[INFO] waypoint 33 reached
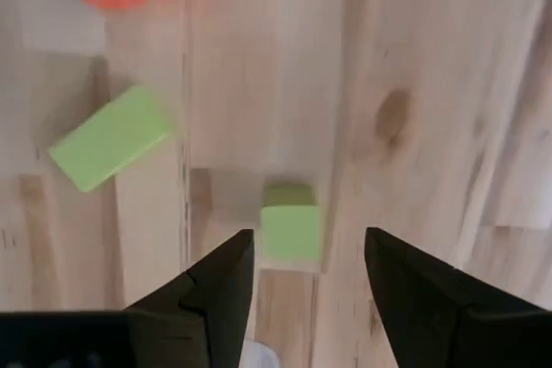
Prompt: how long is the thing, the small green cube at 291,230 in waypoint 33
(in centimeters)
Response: 4.2

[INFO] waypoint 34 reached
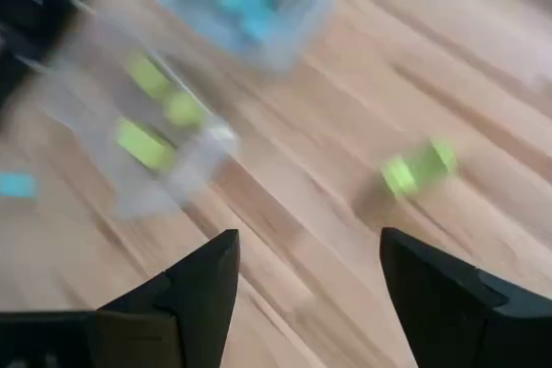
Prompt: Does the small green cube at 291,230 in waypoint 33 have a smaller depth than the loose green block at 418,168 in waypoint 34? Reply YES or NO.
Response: YES

